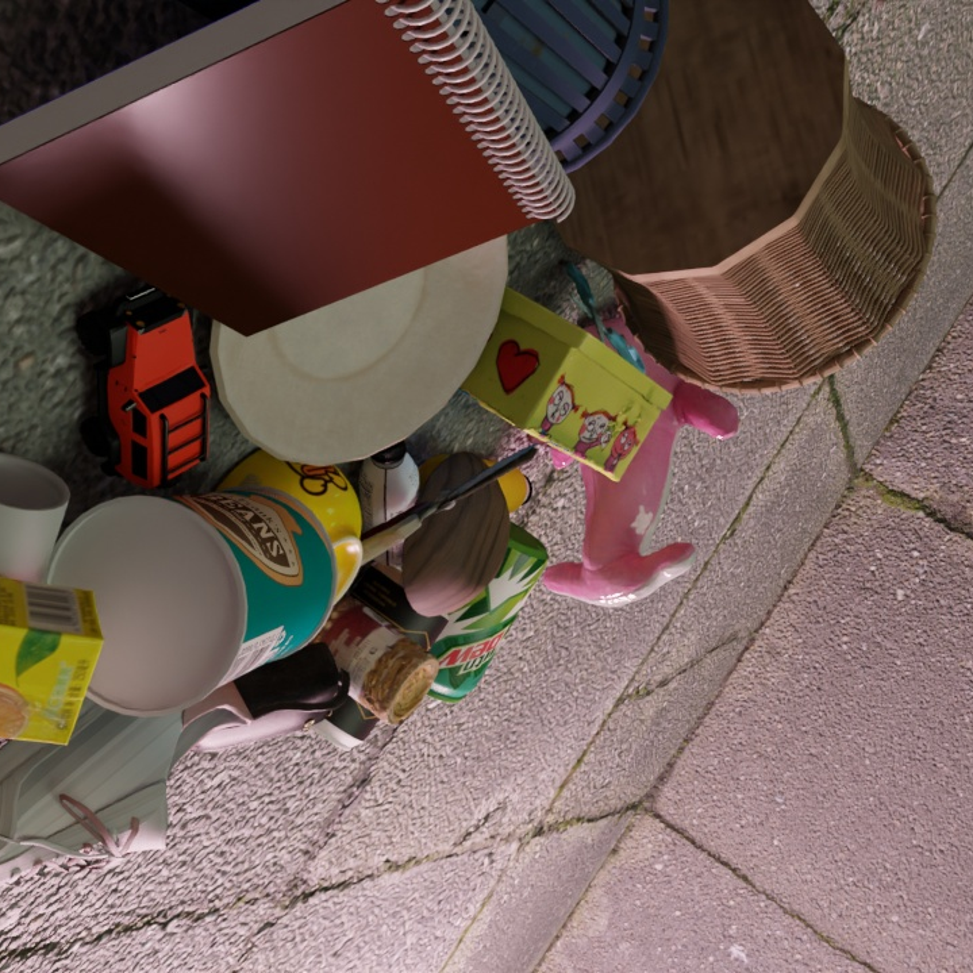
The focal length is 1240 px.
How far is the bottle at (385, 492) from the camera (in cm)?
84.1
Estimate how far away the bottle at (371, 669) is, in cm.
84.8
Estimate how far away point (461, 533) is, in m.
0.849
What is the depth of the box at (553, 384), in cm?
82.9
